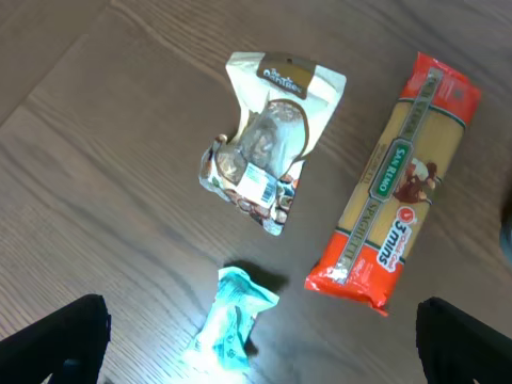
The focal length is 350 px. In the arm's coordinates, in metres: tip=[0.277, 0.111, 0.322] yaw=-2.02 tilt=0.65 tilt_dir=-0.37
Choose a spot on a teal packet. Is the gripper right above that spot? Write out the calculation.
Teal packet: at (214, 353)
Going straight down, the gripper lands at: (277, 274)
Offset right in the picture ≈ -0.067 m
Offset up in the picture ≈ -0.084 m
Picture right, in the arm's axes = (cos(yaw), sin(yaw)) = (cos(-2.02), sin(-2.02)) = (-0.434, -0.901)
Picture up, in the arm's axes = (-sin(yaw), cos(yaw)) = (0.901, -0.434)
Move = offset right · picture right + offset up · picture up = -0.067 · (-0.434, -0.901) + (-0.084) · (0.901, -0.434) = (-0.047, 0.097) m
Target = tip + move = (0.277, 0.111) + (-0.047, 0.097) = (0.230, 0.208) m
Length of the move = √((-0.047)² + 0.097²) = 0.108 m
Lined up (within 0.02 m)? 0.108 ≥ 0.02, so no
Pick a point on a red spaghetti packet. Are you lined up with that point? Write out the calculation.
Red spaghetti packet: at (355, 273)
Going straight down, the gripper lands at: (277, 274)
Offset right in the picture ≈ 0.088 m
Offset up in the picture ≈ 0.002 m
Picture right, in the arm's axes = (cos(yaw), sin(yaw)) = (cos(-2.02), sin(-2.02)) = (-0.434, -0.901)
Picture up, in the arm's axes = (-sin(yaw), cos(yaw)) = (0.901, -0.434)
Move = offset right · picture right + offset up · picture up = 0.088 · (-0.434, -0.901) + 0.002 · (0.901, -0.434) = (-0.036, -0.080) m
Target = tip + move = (0.277, 0.111) + (-0.036, -0.080) = (0.241, 0.031) m
Length of the move = √((-0.036)² + (-0.080)²) = 0.088 m
Lined up (within 0.02 m)? 0.088 ≥ 0.02, so no
